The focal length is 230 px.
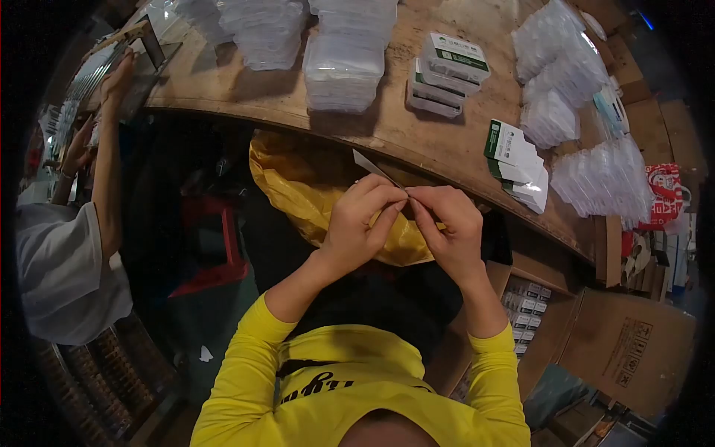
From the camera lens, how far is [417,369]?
0.371 m

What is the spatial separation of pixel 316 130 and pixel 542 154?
432 mm

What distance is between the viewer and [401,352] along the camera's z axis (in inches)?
14.06

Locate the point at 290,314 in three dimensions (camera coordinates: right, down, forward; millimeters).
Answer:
(-89, 94, 253)

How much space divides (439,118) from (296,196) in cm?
27.4

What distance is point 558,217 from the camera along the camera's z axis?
0.347m

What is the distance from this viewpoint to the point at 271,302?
0.837 ft

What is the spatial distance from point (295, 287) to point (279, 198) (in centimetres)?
20.6

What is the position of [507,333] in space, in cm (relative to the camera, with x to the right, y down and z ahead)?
(20.7, 14.3, 26.4)

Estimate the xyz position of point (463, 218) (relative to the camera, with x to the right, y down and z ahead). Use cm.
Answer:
(9.0, -1.6, 19.5)

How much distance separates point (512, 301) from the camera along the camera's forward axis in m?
0.681

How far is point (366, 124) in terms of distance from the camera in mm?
292

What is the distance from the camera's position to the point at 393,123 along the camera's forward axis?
297mm

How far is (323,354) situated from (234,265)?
0.617 metres

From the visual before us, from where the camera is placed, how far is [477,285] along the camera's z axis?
0.742 ft

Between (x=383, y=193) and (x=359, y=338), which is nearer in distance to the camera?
(x=383, y=193)

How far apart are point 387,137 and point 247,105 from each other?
0.700 ft

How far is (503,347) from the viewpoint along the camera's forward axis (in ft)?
0.857

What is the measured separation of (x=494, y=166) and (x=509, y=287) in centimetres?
61.2
